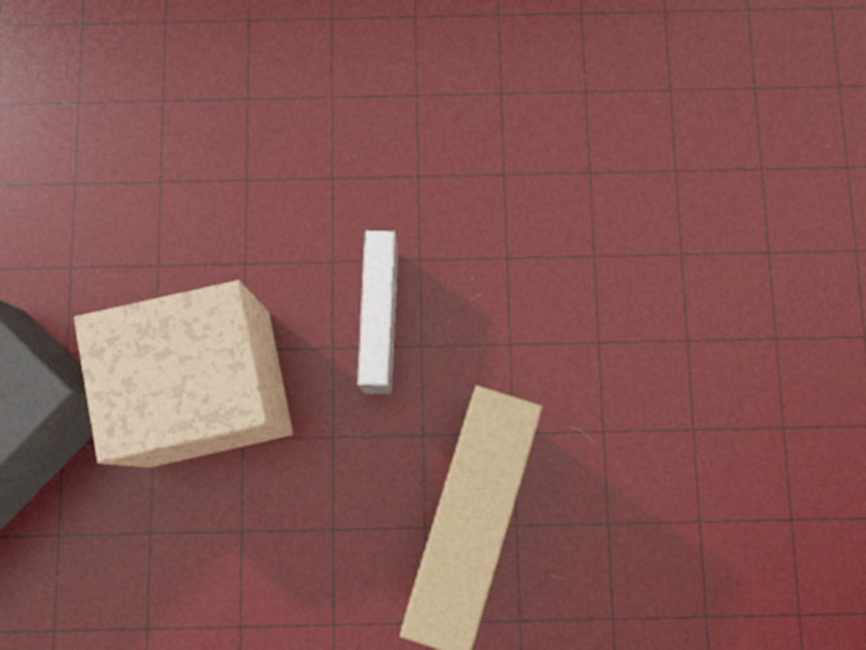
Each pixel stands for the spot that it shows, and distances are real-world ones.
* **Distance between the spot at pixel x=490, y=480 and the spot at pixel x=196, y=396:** 11.4 centimetres
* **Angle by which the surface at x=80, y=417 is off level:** 90 deg
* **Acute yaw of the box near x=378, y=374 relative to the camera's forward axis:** 3 deg
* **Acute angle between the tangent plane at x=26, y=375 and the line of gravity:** 90 deg
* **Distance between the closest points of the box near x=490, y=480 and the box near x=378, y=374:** 3.4 centimetres
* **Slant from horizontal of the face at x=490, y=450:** 0 deg
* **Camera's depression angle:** 80 deg
